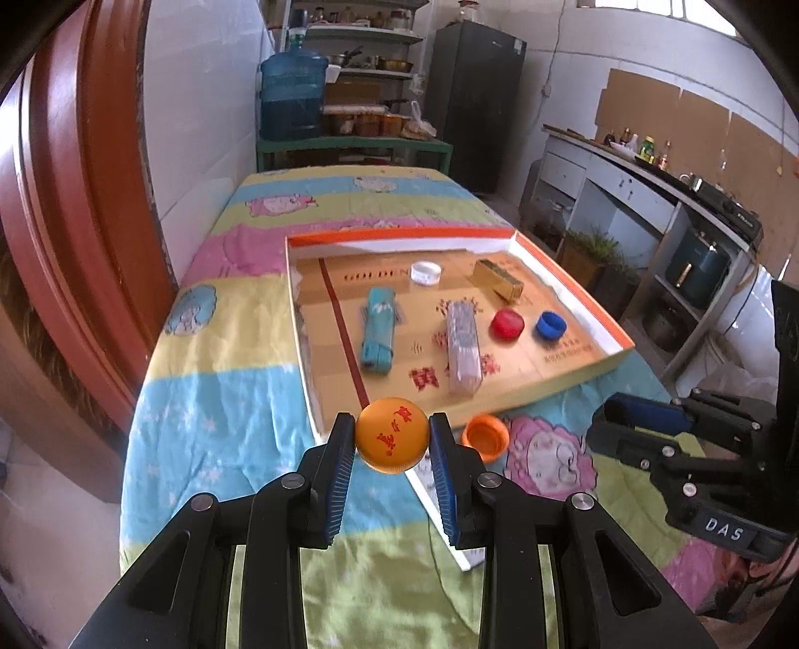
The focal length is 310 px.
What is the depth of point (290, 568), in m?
0.049
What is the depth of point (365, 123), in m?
1.030
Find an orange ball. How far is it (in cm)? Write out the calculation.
Location: (392, 433)
Edge pixels: (392, 397), (392, 474)
Apparent size = 474 - 397 = 77 px
Actual size: about 3.0 cm
Depth = focal length * actual size / apparent size = 310 * 3.0 / 77 = 12.1 cm
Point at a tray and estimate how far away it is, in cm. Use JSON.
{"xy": [575, 377], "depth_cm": 21.7}
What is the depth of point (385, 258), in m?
0.335
